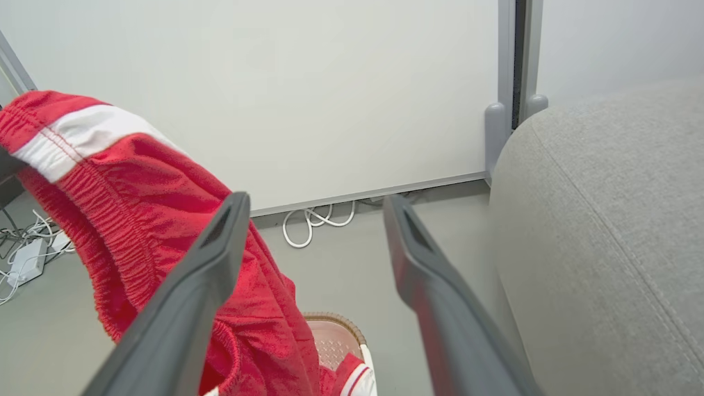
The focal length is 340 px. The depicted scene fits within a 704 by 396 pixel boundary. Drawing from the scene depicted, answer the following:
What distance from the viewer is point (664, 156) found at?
0.302m

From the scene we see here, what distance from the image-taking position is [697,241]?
23.7 centimetres

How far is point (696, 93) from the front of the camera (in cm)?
36.8

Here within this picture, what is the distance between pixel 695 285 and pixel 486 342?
24.5 centimetres

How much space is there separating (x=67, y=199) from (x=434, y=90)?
662 mm

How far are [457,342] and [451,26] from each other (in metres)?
0.670

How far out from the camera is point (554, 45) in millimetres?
645

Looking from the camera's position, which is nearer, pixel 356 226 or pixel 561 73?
pixel 561 73

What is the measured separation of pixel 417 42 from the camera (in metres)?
0.634

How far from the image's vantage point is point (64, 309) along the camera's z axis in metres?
0.815

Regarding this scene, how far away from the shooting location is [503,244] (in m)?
0.474

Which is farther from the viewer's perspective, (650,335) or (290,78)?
(290,78)

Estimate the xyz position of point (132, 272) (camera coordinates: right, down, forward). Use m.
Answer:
(-0.097, 0.033, 0.141)

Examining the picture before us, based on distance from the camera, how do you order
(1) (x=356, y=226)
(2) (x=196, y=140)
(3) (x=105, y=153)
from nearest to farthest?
(3) (x=105, y=153) → (2) (x=196, y=140) → (1) (x=356, y=226)

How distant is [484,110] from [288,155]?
0.431 metres

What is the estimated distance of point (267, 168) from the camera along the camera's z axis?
0.790 meters

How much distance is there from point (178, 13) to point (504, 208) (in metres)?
0.644

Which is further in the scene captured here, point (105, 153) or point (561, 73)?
point (561, 73)

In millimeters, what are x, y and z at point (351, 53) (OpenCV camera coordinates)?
(-2, -276, 644)

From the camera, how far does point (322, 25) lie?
2.008 ft

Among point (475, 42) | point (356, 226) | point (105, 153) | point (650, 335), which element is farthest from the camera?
point (356, 226)

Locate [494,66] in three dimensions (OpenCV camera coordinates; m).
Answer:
(0.272, -0.253, 0.666)

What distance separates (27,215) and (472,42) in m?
1.861
